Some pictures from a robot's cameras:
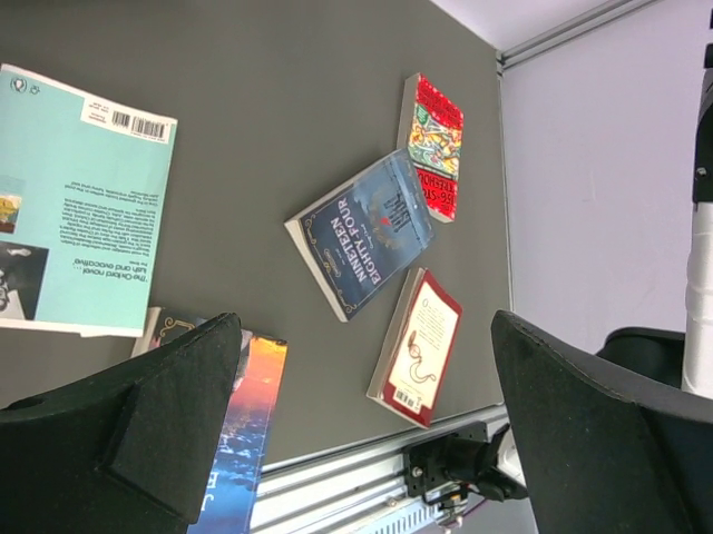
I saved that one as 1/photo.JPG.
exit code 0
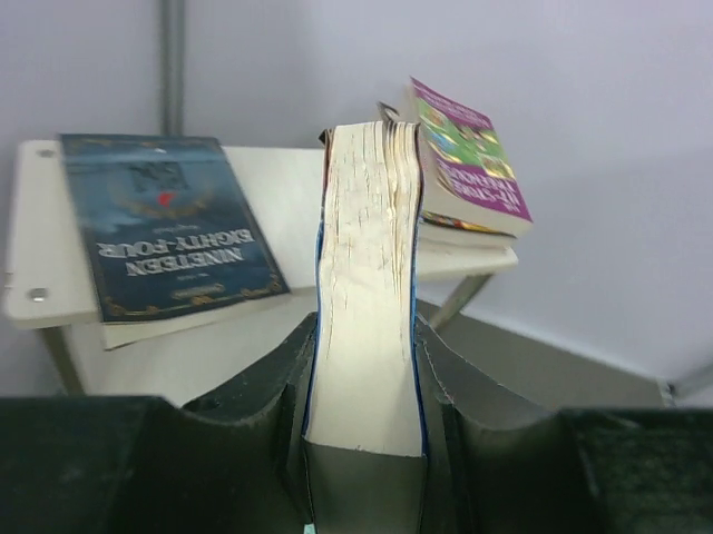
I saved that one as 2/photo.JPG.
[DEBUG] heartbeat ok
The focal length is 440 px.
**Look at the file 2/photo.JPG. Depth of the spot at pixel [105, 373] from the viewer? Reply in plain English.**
About 56.8 centimetres.

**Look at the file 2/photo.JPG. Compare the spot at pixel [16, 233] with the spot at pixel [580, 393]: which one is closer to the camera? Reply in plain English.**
The spot at pixel [16, 233] is in front.

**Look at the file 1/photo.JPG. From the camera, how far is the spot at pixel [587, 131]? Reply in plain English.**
Its depth is about 83.8 centimetres.

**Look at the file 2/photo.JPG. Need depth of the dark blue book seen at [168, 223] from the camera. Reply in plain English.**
Roughly 37.4 centimetres.

